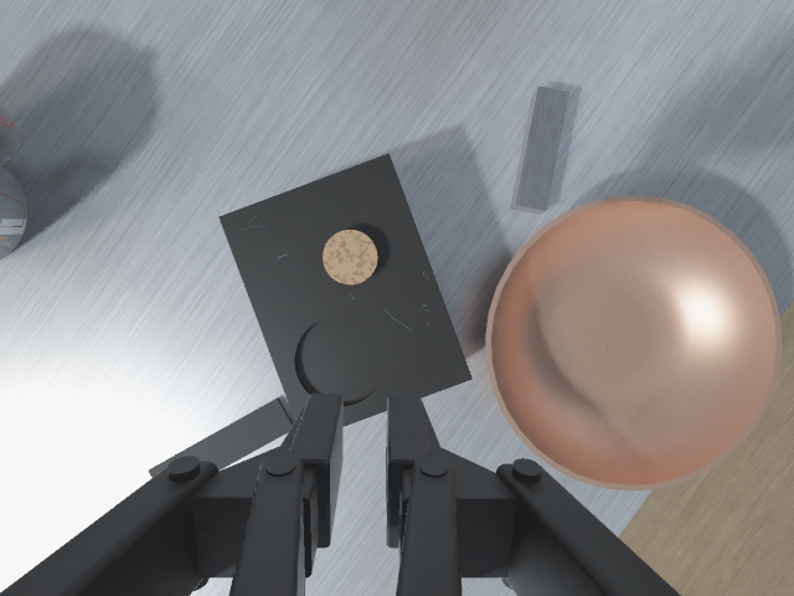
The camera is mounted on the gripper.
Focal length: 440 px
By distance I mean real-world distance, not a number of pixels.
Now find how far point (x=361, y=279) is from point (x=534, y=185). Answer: About 12 centimeters
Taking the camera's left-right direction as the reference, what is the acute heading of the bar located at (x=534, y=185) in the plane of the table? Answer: About 79 deg
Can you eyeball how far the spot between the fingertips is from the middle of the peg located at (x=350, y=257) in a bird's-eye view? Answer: About 5 centimeters
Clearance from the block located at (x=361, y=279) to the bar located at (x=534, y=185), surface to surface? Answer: About 6 centimeters
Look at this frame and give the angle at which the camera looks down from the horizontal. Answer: About 89 deg
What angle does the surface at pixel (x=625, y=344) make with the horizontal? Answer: About 0 deg
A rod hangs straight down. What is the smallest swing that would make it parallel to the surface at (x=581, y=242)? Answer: About 47 deg
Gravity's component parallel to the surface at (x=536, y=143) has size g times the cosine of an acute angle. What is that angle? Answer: About 90 deg
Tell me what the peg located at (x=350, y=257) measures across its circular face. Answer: About 3 centimeters
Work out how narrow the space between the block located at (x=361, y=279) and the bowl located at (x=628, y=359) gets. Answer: About 1 centimeter
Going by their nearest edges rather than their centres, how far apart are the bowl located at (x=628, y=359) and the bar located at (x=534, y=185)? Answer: About 2 centimeters
